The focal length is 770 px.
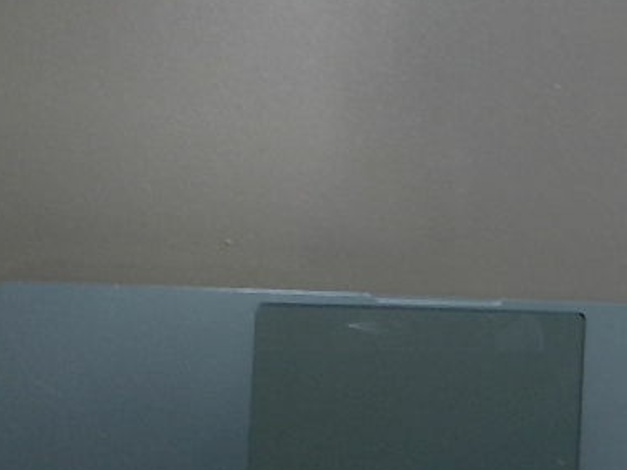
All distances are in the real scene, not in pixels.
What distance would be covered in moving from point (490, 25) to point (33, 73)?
16.7 cm

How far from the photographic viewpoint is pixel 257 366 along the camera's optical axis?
249mm

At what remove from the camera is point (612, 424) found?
1.009 feet

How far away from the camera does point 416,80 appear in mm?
281

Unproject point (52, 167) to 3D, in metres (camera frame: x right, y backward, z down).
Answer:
(-0.078, -0.232, -0.020)

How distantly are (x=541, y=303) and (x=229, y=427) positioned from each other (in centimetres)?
13.0

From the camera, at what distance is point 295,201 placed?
263 millimetres

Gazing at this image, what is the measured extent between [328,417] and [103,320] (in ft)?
0.268

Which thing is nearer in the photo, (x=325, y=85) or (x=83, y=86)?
(x=83, y=86)

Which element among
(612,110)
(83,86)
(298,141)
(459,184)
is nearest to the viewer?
(83,86)

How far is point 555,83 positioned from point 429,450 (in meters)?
0.152

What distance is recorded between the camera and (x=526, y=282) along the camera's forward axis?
0.301m

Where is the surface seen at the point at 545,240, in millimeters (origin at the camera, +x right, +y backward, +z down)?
(92, -305, 2)

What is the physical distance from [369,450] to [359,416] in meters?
0.013

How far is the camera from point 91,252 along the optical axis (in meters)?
0.237

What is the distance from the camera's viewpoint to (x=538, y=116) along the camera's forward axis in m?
0.304

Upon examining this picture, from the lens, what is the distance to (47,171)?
23.2 centimetres

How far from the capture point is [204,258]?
25.0 centimetres

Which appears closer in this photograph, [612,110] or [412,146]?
[412,146]

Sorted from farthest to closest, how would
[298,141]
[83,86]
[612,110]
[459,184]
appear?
1. [612,110]
2. [459,184]
3. [298,141]
4. [83,86]

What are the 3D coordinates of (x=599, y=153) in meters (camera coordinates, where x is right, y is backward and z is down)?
(0.118, -0.316, -0.034)

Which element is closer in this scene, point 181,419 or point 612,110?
point 181,419

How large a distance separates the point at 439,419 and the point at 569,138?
0.125 m
